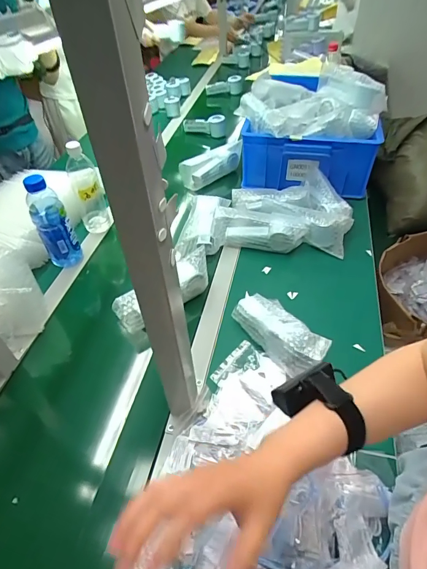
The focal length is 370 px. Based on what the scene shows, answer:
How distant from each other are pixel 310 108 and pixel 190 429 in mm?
794

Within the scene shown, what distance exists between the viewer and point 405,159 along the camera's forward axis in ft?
6.028

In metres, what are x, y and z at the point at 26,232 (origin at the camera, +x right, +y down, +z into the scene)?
(-0.404, -0.112, 0.801)

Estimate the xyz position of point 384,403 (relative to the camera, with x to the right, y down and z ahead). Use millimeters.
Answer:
(169, 118, 365)

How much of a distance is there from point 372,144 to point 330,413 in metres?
0.726

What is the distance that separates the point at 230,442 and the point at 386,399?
0.786 feet

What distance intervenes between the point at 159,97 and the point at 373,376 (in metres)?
1.354

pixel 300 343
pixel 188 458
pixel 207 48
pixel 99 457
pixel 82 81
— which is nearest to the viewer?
pixel 82 81

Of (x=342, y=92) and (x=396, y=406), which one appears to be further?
(x=342, y=92)

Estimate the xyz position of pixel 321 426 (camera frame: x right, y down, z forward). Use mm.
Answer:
(97, 128, 334)

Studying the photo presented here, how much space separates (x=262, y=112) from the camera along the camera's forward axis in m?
0.899

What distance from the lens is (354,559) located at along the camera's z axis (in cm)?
44.0

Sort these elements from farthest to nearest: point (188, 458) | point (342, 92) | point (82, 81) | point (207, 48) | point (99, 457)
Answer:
point (207, 48), point (99, 457), point (342, 92), point (188, 458), point (82, 81)

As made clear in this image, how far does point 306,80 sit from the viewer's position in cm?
100.7

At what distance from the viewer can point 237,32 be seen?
74.62 inches

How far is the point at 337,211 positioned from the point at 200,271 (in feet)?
1.184

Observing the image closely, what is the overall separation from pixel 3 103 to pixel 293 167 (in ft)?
2.670

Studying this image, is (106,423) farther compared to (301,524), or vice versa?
(106,423)

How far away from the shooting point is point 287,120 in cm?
89.8

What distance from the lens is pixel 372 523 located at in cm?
46.5

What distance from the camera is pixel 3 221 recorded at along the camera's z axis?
2.664 ft

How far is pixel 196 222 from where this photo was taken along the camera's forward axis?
855 millimetres

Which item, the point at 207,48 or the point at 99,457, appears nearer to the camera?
the point at 99,457
